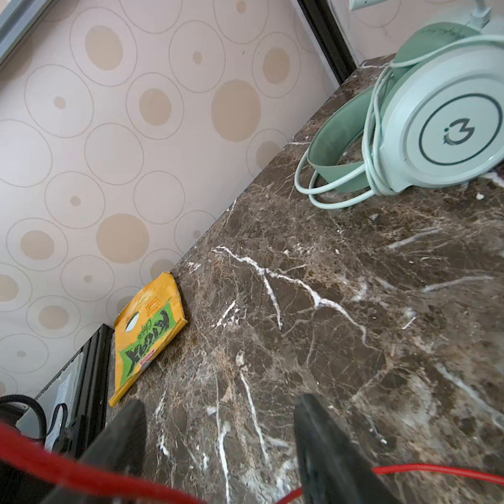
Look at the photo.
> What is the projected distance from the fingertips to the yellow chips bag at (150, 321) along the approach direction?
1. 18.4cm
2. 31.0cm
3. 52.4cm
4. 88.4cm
2
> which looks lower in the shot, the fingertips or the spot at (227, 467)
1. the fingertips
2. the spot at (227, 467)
2
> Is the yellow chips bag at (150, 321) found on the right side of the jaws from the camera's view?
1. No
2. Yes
1
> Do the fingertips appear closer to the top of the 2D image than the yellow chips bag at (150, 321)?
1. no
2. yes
1
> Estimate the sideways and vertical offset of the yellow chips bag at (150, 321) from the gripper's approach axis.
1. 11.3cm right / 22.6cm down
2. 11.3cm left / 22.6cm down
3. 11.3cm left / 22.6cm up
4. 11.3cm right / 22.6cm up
2
